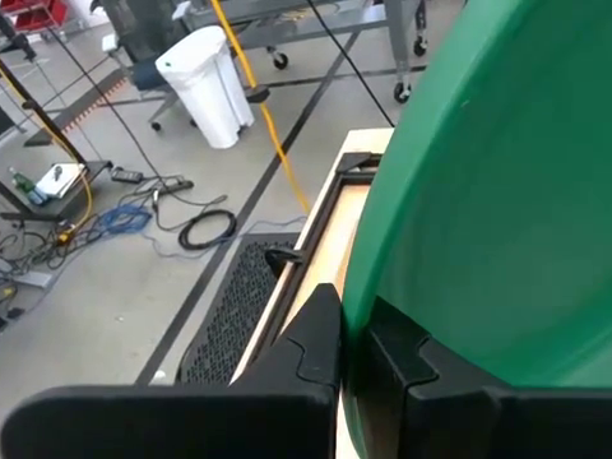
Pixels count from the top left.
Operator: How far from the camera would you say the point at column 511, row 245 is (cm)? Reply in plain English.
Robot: From where the picture was taken, the point at column 511, row 245 is about 12.9 centimeters away.
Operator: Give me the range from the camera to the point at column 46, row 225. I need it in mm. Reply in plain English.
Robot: The distance from the camera to the point at column 46, row 225 is 2869 millimeters.
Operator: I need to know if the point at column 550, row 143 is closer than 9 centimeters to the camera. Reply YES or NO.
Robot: NO.
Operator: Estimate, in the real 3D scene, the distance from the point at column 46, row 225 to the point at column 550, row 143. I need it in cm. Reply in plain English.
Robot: Measured in 3D, the distance from the point at column 46, row 225 to the point at column 550, row 143 is 333.2 centimeters.
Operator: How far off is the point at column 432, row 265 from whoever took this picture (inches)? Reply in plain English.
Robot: The point at column 432, row 265 is at a depth of 4.7 inches.
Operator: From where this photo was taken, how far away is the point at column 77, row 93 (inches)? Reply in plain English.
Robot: The range from the camera to the point at column 77, row 93 is 163.6 inches.
